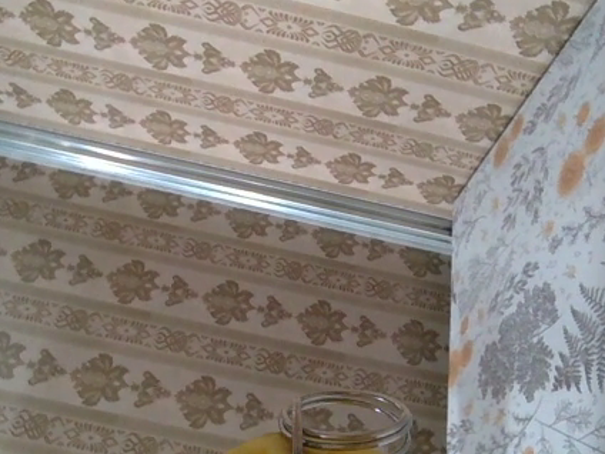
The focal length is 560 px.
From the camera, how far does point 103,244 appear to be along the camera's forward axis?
78.8 centimetres

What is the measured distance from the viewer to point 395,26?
603 mm

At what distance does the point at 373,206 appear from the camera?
859mm

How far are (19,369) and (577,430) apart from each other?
0.623 metres

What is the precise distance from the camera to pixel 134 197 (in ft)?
2.742

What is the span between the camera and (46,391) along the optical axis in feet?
2.202

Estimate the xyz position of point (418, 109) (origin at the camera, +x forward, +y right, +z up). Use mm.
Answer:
(697, 143, 144)

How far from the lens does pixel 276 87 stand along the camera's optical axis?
0.704 metres

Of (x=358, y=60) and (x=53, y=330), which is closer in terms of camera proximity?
(x=358, y=60)

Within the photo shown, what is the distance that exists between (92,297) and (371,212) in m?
0.423

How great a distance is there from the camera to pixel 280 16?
2.026 feet

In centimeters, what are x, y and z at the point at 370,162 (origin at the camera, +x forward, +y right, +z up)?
(79.2, 9.5, 9.0)

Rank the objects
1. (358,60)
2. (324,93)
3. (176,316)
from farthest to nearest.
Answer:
(176,316) → (324,93) → (358,60)

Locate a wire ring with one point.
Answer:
(346,420)

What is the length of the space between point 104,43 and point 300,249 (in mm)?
382

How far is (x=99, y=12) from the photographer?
649mm

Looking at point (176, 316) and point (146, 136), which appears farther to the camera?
point (146, 136)

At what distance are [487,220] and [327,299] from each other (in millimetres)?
251
